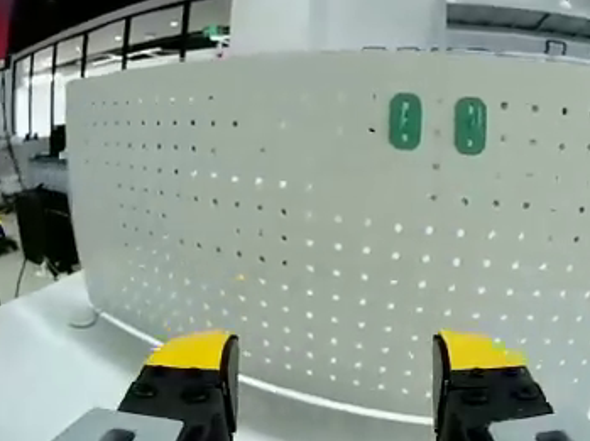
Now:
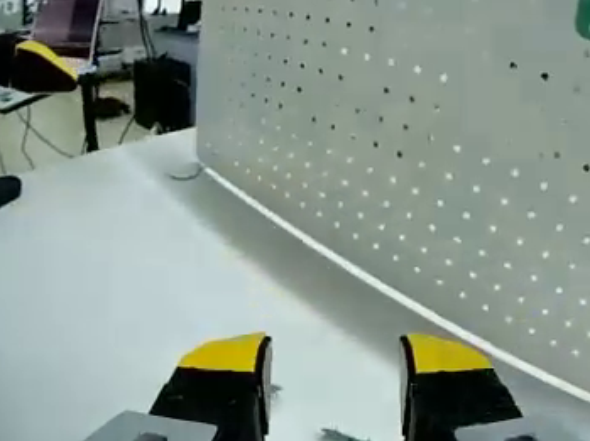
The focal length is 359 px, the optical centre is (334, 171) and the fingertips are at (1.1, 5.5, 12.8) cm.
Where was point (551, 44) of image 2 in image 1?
[370, 162]
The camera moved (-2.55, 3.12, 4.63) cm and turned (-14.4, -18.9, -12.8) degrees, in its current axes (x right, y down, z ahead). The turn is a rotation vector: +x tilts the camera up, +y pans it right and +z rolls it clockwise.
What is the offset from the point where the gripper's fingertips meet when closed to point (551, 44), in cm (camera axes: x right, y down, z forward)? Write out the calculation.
In image 1: (370, 162)
Lens distortion: too large to triangulate
Estimated depth ≈ 20.8 cm
Right of the camera ≈ 15.4 cm
Down from the camera ≈ -9.0 cm
From the fingertips = (right, down, depth) - fingertips = (15.4, -9.0, 20.8) - (1.1, 5.5, 12.8) = (14.3, -14.5, 8.0) cm
Between the fingers? no
